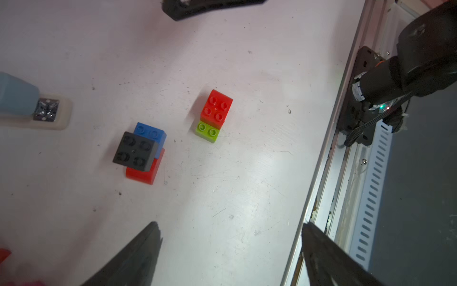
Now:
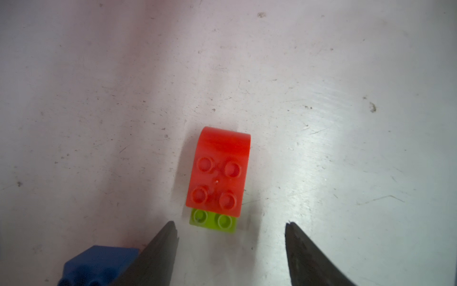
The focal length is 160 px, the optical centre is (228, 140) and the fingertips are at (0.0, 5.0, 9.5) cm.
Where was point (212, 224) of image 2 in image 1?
[206, 133]
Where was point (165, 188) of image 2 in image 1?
[181, 117]
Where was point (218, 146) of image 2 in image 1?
[219, 96]
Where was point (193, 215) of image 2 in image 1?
[198, 126]
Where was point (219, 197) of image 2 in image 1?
[215, 115]
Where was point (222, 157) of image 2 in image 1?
[220, 100]
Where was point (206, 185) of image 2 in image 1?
[210, 110]
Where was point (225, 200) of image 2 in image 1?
[217, 119]
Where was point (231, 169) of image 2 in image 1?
[223, 105]
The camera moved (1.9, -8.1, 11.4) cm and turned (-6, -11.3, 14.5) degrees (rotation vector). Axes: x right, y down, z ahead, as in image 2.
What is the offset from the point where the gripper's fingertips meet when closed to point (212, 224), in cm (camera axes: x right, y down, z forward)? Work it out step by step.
In image 1: (206, 133)
Lens distortion: small
Corrected for the turn = (206, 133) rotated by (6, 11.3, -14.5) degrees = (234, 118)
Disparity in y = 118 - 224 = -106 px
Pixels from centre = 118 - 140 = -22 px
Depth = (focal length · move down - pixels from centre · move ahead) / disparity = (160 · (-8.1) - (-22) · 11.4) / (-106) = (-1296 - (-250.8)) / (-106) = -1045.2 / (-106) = 9.9 cm
Right of the camera ≈ -1.0 cm
Down from the camera ≈ 4.9 cm
From the fingertips = (right, down, depth) - fingertips = (-1.0, 4.9, 9.9) - (0.0, 5.0, 9.5) = (-1.0, -0.1, 0.4) cm
Would the fingertips close on that exact spot? yes
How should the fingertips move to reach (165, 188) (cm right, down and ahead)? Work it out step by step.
In image 1: (181, 117)
Lens distortion: small
Corrected for the turn = (181, 117) rotated by (6, 11.3, -14.5) degrees = (207, 109)
Disparity in y = 109 - 188 = -79 px
Pixels from centre = 109 - 140 = -31 px
Depth = (focal length · move down - pixels from centre · move ahead) / disparity = (160 · (-8.1) - (-31) · 11.4) / (-79) = (-1296 - (-353.4)) / (-79) = -942.6 / (-79) = 11.9 cm
Right of the camera ≈ -4.8 cm
Down from the camera ≈ 3.4 cm
From the fingertips = (right, down, depth) - fingertips = (-4.8, 3.4, 11.9) - (0.0, 5.0, 9.5) = (-4.8, -1.6, 2.4) cm
Would the fingertips close on that exact spot? no
